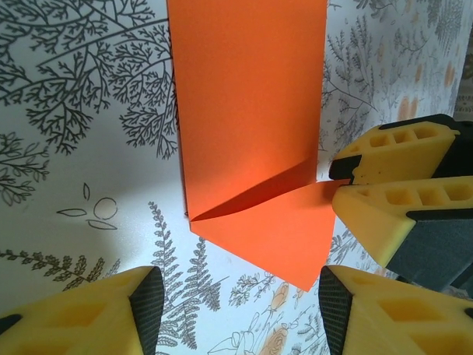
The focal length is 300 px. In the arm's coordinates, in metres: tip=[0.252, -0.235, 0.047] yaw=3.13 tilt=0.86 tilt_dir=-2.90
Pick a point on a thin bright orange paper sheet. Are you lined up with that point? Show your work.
Thin bright orange paper sheet: pixel (247, 37)
Going straight down, the gripper lands at: (173, 244)
Error right in the image: about 0.041 m
Error up in the image: about 0.076 m
Image right, in the arm's axes = (cos(yaw), sin(yaw)) = (cos(3.13), sin(3.13)) = (-1.000, 0.012)
Image up, in the arm's axes = (-sin(yaw), cos(yaw)) = (-0.012, -1.000)
Move = error right * image right + error up * image up = 0.041 * (-1.000, 0.012) + 0.076 * (-0.012, -1.000) = (-0.042, -0.076) m
New position = tip + move = (0.252, -0.235) + (-0.042, -0.076) = (0.210, -0.311) m
Distance to move = sqrt((-0.042)^2 + (-0.076)^2) = 0.087 m
Lined up (within 0.02 m)? 0.087 >= 0.02, so no
